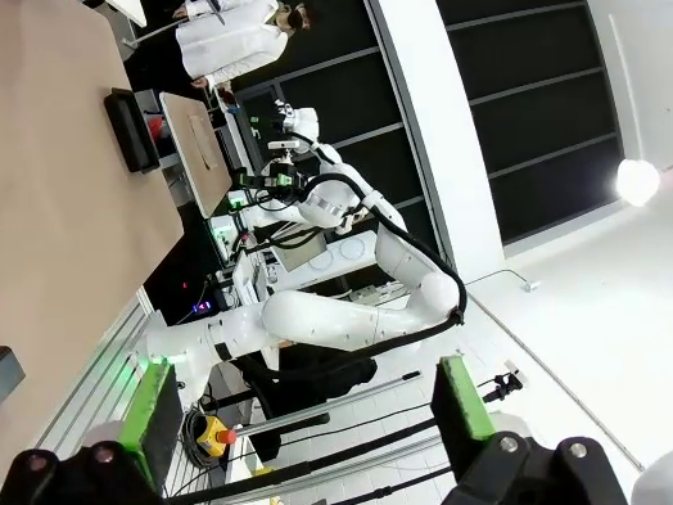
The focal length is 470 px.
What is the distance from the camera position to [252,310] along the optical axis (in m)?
1.034

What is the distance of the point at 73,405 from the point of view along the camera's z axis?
65.1 centimetres

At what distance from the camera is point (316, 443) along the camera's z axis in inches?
143.11

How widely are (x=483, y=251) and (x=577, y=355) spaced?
2022 millimetres

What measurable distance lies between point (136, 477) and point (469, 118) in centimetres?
516.1

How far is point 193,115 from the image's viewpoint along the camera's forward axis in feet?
7.794

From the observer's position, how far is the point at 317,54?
465.7cm

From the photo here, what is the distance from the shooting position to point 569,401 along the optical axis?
3.093 meters

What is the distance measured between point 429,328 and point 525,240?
5023 millimetres

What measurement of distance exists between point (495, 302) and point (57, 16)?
4.742 metres

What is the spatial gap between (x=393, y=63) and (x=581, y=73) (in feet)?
8.209

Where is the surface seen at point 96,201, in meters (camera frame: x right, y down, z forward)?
(-0.380, -0.080, 0.669)

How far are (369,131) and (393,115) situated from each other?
1.091 feet

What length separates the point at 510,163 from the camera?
17.218 ft

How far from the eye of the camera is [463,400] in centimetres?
12.2

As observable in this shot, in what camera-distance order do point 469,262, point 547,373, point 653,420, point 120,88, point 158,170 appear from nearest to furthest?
point 120,88 → point 158,170 → point 653,420 → point 547,373 → point 469,262

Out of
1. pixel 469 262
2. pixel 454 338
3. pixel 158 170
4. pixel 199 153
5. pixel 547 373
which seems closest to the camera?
pixel 158 170

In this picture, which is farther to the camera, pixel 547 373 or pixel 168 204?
pixel 547 373

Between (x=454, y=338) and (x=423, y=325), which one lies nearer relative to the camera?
(x=423, y=325)

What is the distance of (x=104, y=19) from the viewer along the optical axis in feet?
3.013

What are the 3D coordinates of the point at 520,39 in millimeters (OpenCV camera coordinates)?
(2197, -2474, 4788)

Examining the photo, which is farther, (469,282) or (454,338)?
(469,282)

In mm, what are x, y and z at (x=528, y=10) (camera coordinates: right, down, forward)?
(2312, -2821, 4676)
